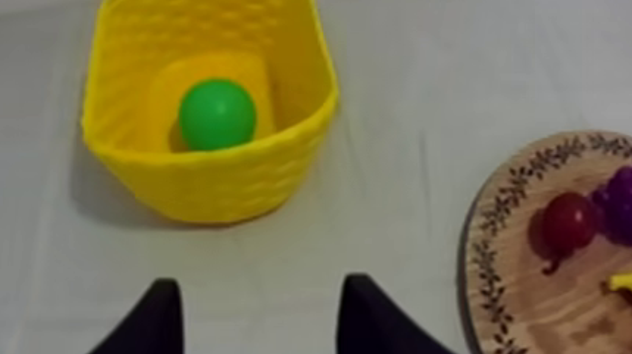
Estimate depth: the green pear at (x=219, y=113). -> about 18.3 inches
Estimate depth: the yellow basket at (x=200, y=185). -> about 16.2 inches
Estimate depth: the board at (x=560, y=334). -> about 16.5 inches
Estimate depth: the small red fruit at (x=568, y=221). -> about 16.8 inches
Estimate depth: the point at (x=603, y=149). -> about 20.2 inches
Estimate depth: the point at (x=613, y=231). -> about 18.1 inches
